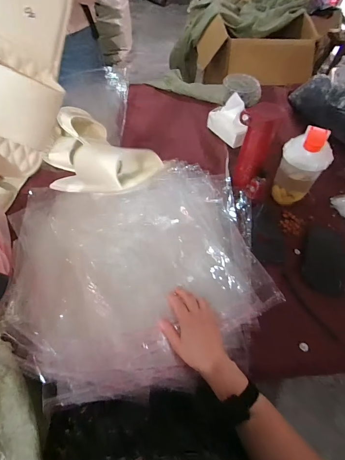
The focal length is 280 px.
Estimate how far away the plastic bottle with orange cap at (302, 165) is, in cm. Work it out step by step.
Endpoints: (329, 130), (274, 200)
Physical span: about 21.0 cm
Span in pixels = sqrt((329 - 274)^2 + (200 - 130)^2) = 89 px
Depth = focal length * physical span / span in pixels = 280 * 21.0 / 89 = 66.1 cm
